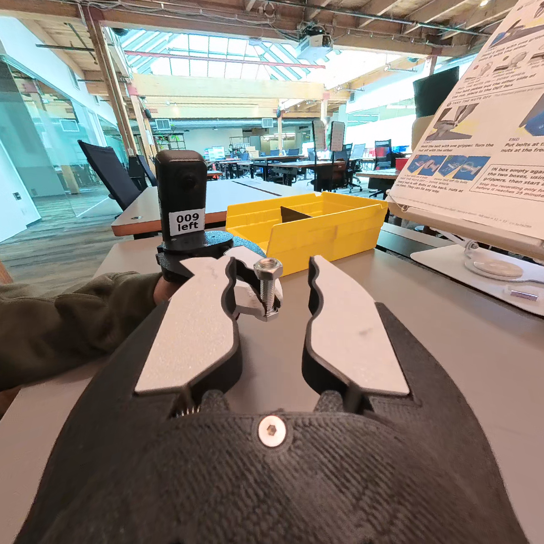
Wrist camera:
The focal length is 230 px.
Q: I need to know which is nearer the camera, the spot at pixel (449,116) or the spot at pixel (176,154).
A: spot at pixel (176,154)
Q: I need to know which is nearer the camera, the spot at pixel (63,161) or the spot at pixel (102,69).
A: spot at pixel (102,69)
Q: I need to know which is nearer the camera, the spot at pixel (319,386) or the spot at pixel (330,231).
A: spot at pixel (319,386)
